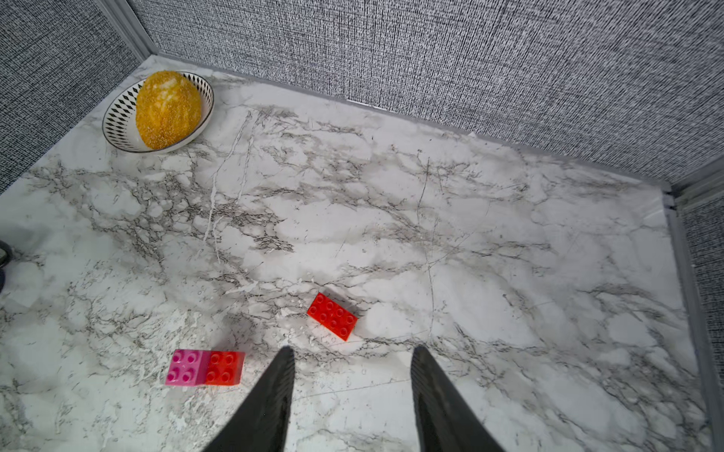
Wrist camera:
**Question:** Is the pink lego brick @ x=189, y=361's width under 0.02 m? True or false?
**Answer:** false

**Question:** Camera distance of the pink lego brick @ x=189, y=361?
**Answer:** ~0.269 m

